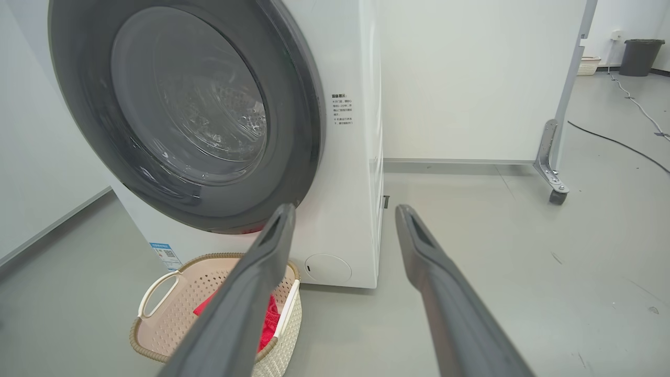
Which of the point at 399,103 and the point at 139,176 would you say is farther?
the point at 399,103

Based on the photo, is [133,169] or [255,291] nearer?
[255,291]

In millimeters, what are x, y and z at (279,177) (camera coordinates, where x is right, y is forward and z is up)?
(-86, 410, 48)

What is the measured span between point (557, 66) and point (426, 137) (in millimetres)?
409

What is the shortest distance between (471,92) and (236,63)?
0.73 meters

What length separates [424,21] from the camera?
72.2cm

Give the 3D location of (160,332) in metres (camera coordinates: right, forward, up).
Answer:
(-0.325, 0.472, -0.236)

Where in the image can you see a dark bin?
(638, 55)

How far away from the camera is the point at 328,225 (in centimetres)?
49.3

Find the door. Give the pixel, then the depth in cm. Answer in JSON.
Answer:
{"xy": [183, 104], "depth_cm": 45.1}

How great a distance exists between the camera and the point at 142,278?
28.64 inches

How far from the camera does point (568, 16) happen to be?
0.63 metres

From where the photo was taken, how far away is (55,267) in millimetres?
802

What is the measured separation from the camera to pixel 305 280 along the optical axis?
1.988 ft

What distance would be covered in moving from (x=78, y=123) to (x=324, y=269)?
0.53 metres

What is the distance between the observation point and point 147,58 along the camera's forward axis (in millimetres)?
411

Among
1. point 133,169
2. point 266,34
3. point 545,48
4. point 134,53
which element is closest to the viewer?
point 266,34

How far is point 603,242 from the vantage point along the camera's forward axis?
64.4 cm

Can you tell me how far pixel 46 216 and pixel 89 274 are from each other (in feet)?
0.96
